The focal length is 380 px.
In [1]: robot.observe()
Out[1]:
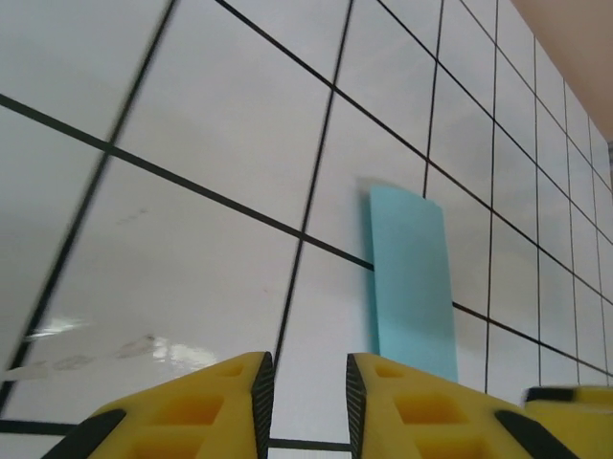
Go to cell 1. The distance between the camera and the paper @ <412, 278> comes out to 256mm.
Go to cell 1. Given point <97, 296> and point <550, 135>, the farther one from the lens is point <550, 135>.
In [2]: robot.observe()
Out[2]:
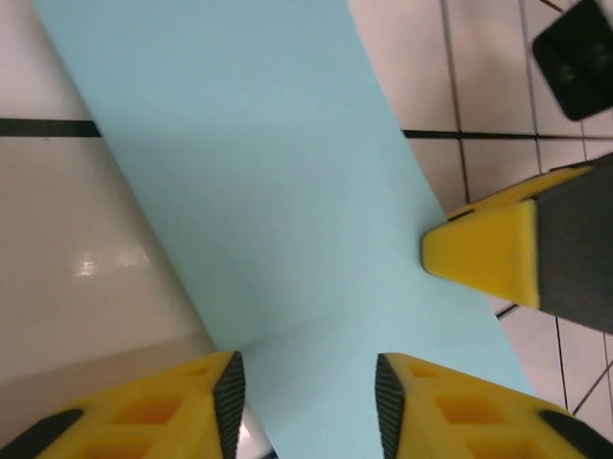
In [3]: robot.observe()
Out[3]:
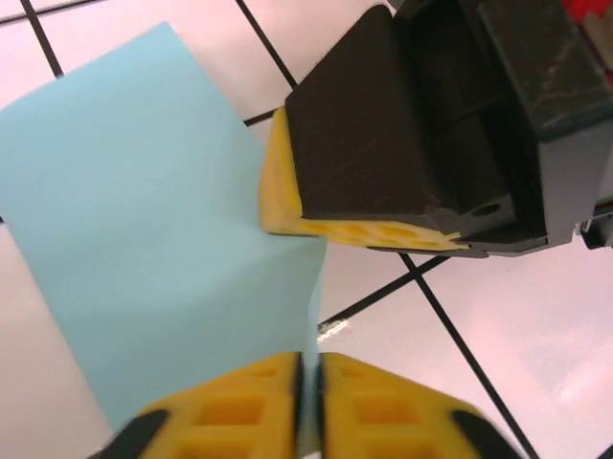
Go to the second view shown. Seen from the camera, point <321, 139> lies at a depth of 128mm.
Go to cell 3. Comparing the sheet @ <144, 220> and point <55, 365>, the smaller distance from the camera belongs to point <55, 365>.
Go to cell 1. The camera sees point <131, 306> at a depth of 145mm.
